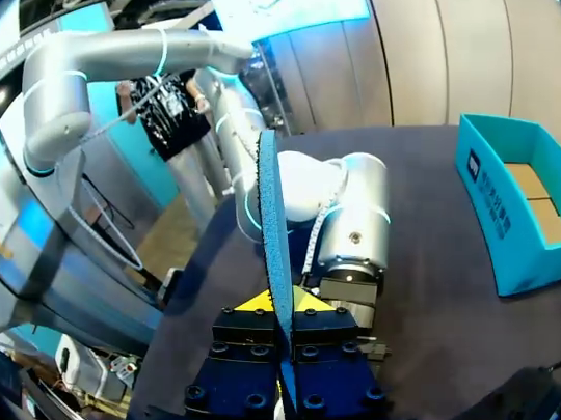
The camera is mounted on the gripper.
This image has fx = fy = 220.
How far does the insole at [271, 212] lie from the point of view of this shot? In cm, please.
=> 8.6 cm.
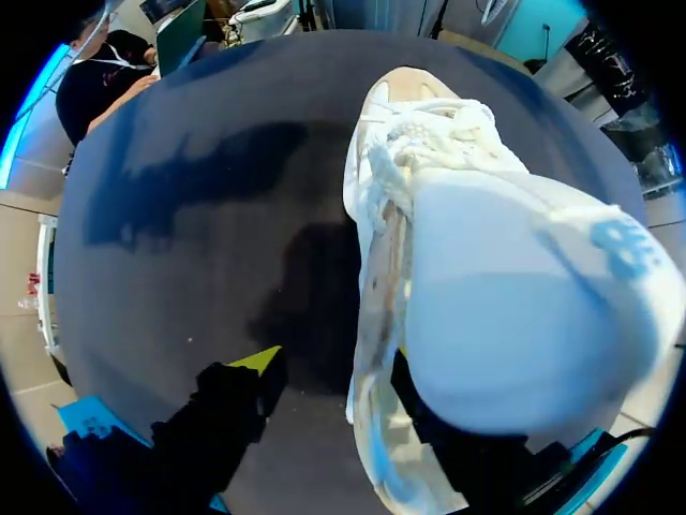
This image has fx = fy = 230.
How far does the spot at pixel [220, 138] lie from the point of view of this shot? In cm, please.
=> 18.0 cm.
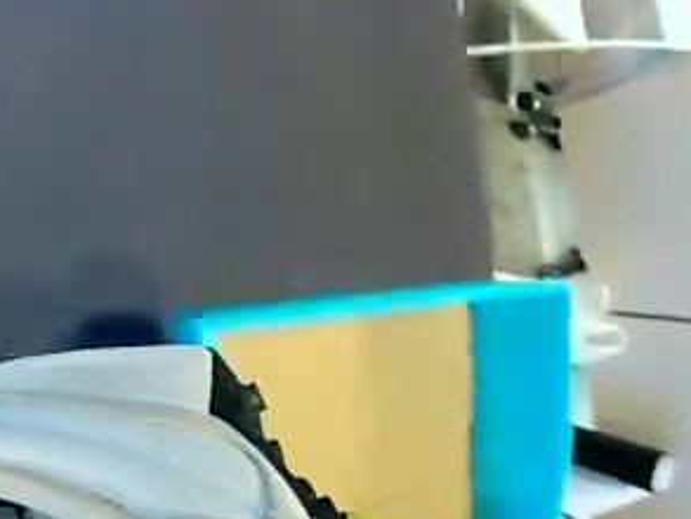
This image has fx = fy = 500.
How far does the spot at pixel [163, 211] lie from the point of view of this shot? In cm, please.
=> 38.5 cm.
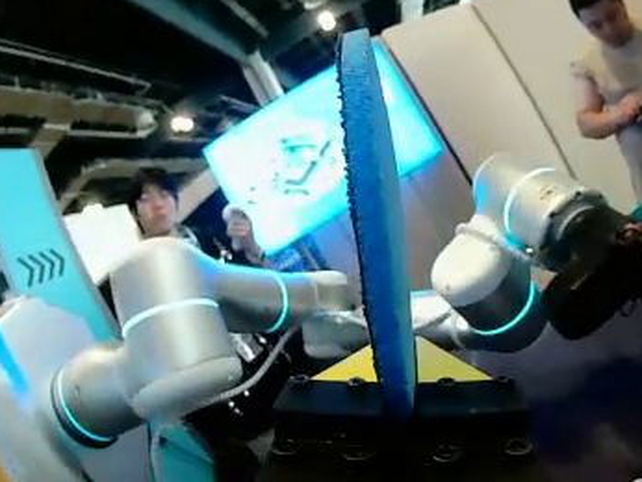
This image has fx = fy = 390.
How far does the spot at pixel [195, 13] lie from the point of view of this shot? In cm, please.
=> 419.5 cm.
